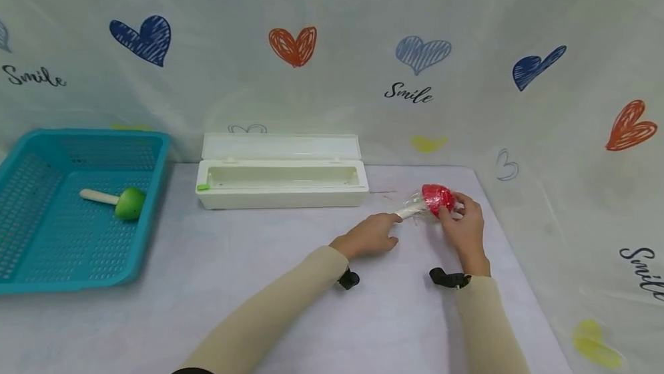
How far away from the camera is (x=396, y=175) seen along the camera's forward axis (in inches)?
32.36

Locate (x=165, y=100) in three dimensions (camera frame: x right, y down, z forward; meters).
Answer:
(-0.316, -0.181, 0.594)

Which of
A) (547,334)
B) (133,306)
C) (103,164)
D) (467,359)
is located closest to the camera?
(467,359)

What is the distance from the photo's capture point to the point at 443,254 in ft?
2.16

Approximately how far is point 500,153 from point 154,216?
0.79 m

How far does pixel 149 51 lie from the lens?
46.7 centimetres

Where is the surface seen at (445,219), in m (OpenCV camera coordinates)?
(0.226, 0.072, 0.613)

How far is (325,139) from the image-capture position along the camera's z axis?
701 mm

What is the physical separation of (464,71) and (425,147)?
0.784ft

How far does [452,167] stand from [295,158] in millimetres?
456

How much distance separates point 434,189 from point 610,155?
28.9 cm

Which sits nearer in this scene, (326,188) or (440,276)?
(440,276)

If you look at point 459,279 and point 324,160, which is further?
point 324,160

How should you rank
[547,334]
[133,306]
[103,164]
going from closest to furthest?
[133,306]
[547,334]
[103,164]

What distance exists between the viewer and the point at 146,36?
44.6 centimetres

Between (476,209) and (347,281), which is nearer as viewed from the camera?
(347,281)

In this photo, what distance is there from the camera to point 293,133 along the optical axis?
0.69 meters

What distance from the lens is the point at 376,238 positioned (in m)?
0.56

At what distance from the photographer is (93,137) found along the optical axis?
2.063 feet

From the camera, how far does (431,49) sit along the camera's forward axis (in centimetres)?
49.9

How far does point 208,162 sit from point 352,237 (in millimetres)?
343

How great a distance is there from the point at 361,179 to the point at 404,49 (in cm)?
27.9

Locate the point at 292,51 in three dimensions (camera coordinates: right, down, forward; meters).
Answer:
(-0.060, -0.231, 0.492)
